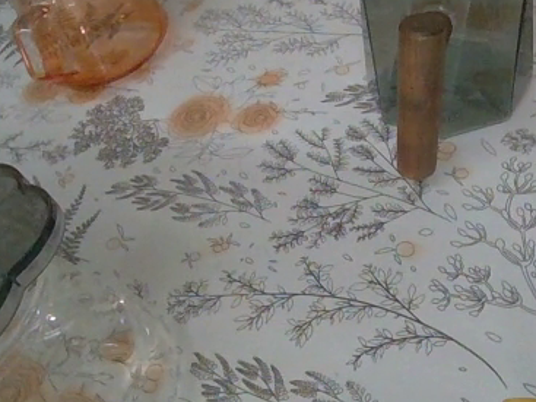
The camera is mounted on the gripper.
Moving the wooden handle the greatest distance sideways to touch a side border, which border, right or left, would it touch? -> Left
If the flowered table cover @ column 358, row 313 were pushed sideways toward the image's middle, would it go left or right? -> Left
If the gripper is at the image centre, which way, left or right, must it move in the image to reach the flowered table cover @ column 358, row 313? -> Right
